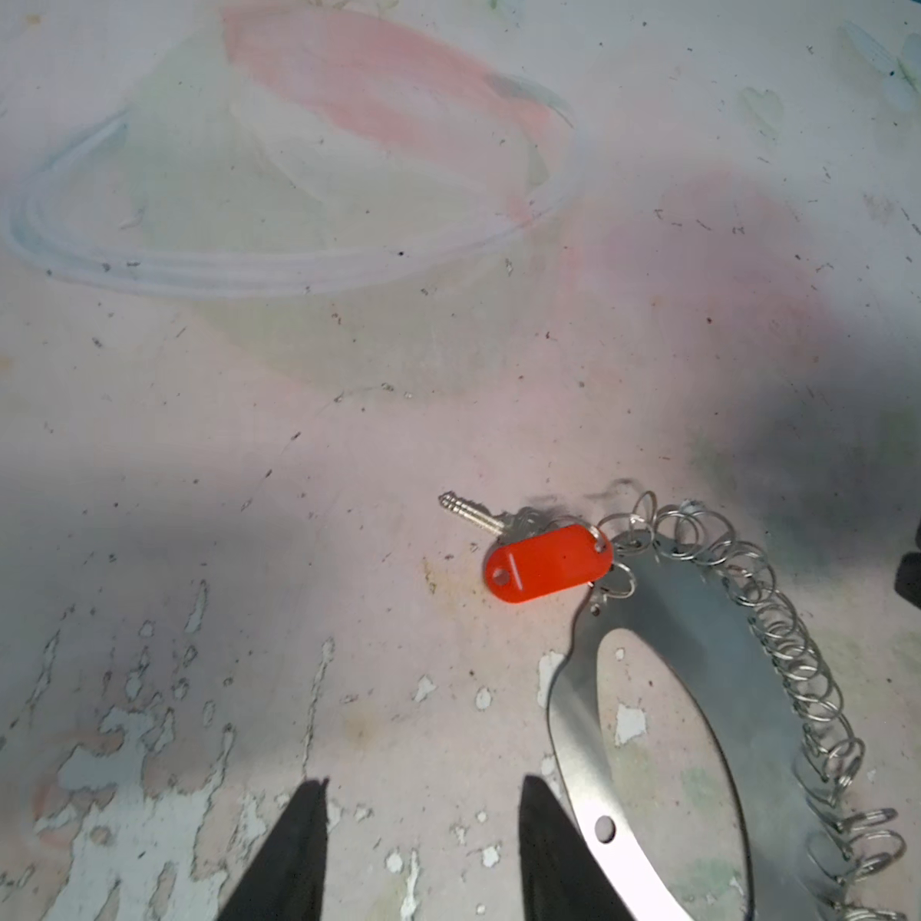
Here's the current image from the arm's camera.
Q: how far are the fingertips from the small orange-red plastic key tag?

11.0 centimetres.

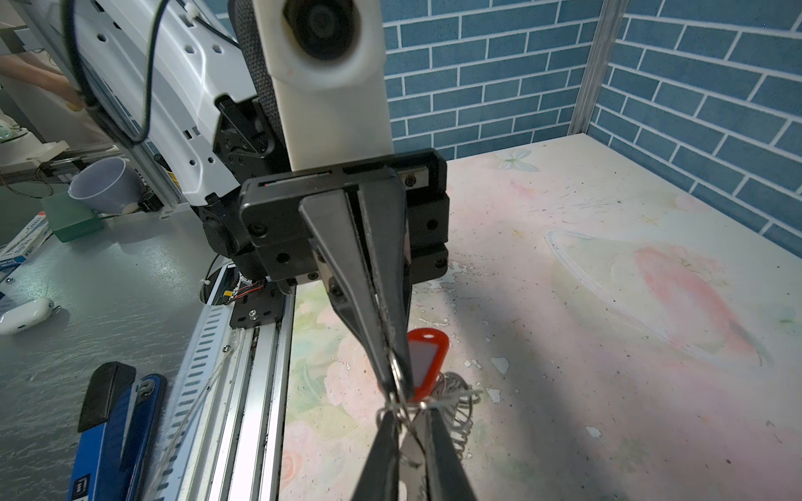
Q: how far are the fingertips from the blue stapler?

35.9 centimetres.

